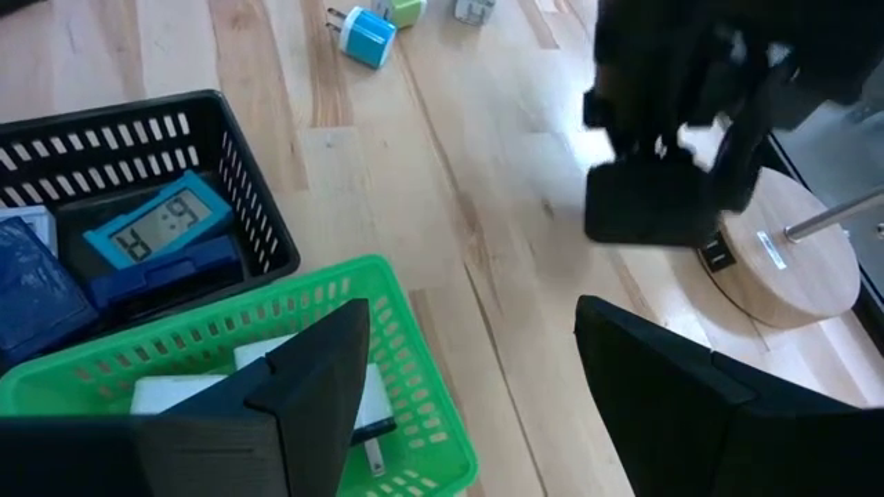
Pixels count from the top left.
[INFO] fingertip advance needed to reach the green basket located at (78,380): 2.0 inches
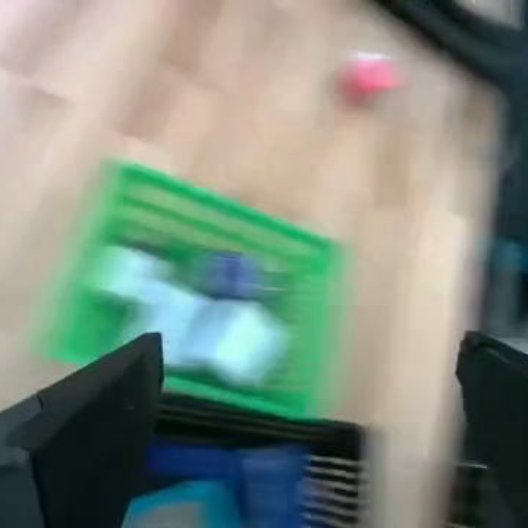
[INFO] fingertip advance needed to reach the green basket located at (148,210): 7.4 inches
